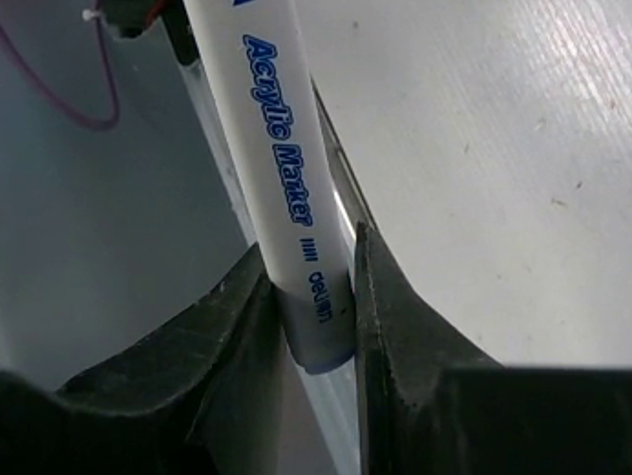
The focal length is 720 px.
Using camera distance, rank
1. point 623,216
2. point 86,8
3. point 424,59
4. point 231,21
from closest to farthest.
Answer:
point 231,21, point 623,216, point 424,59, point 86,8

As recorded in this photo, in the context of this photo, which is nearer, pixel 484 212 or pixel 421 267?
pixel 484 212

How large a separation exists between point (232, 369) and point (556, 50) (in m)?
0.312

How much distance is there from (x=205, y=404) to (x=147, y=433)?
22 millimetres

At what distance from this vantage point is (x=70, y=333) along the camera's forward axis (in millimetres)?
675

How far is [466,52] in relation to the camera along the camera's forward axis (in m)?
0.378

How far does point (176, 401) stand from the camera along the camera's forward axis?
0.218 feet

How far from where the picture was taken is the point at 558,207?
35.9cm

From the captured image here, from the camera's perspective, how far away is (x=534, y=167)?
1.194 feet

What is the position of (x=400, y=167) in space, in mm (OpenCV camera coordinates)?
(50, -41, 417)

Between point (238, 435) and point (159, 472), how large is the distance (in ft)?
0.086

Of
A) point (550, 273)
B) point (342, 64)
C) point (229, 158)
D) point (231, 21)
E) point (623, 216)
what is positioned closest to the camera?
point (231, 21)

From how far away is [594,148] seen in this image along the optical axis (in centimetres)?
34.2

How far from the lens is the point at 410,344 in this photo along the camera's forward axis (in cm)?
8.8

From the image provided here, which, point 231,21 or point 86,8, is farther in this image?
point 86,8

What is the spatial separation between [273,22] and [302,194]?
0.088 feet

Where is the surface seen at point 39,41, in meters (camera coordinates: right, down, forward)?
(-0.253, -0.179, 0.649)

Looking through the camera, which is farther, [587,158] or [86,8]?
[86,8]

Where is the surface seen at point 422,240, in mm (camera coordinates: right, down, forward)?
(62, 1, 415)

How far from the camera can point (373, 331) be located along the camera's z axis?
0.306ft

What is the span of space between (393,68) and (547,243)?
0.133 meters

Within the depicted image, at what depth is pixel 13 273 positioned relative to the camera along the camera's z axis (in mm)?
730

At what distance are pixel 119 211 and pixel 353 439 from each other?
27.1 centimetres
